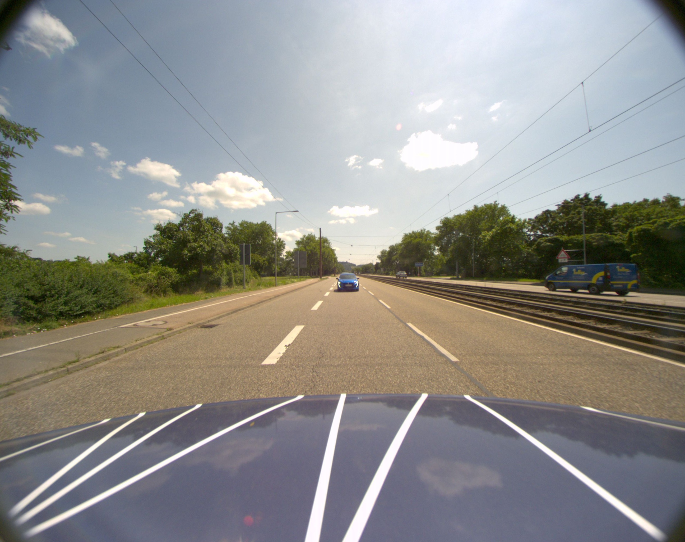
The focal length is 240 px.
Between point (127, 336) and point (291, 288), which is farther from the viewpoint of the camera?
point (291, 288)

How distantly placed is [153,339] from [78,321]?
3.76m

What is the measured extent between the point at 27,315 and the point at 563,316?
16185 mm

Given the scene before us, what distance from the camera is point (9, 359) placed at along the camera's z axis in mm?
4604

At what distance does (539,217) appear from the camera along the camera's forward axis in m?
40.0

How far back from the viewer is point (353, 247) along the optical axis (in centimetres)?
6655

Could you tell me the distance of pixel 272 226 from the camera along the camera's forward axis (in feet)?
206

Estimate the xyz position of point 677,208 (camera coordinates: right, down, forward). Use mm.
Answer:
(44392, -8641, 32031)

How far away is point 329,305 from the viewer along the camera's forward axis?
12268mm

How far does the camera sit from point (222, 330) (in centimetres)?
742

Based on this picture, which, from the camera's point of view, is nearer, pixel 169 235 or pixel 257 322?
pixel 257 322

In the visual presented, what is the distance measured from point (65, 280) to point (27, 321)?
1.49 m

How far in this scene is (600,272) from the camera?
1472 cm

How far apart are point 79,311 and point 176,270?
849 cm

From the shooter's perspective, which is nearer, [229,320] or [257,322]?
[257,322]

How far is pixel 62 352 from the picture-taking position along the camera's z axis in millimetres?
5000

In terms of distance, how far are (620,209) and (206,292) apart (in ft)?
172

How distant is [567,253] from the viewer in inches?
1201

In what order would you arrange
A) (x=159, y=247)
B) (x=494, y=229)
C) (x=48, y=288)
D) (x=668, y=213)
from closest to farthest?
(x=48, y=288) → (x=159, y=247) → (x=668, y=213) → (x=494, y=229)

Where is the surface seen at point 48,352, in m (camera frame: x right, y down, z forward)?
(-6.10, 1.63, 4.97)

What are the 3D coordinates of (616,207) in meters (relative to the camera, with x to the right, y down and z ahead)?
(39.50, -9.57, 34.86)

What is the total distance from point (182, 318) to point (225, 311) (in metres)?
1.87

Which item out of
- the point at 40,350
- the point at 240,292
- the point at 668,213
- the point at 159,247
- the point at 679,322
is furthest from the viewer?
the point at 668,213
